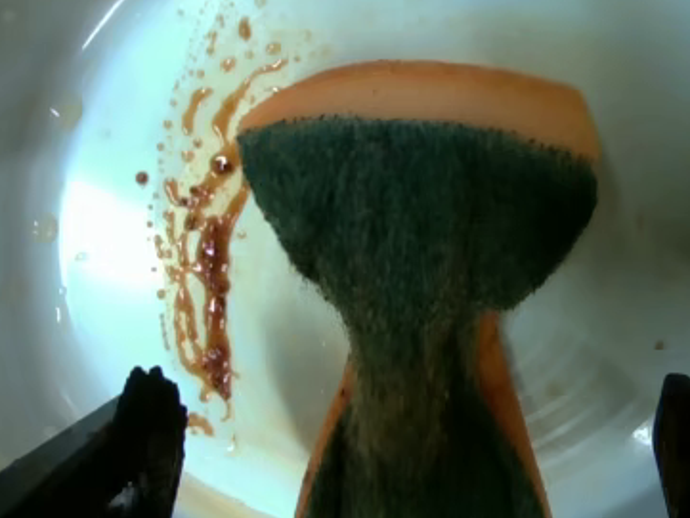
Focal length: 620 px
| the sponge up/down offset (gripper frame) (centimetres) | 3.7 up |
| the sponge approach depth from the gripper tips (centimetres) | 1.0 |
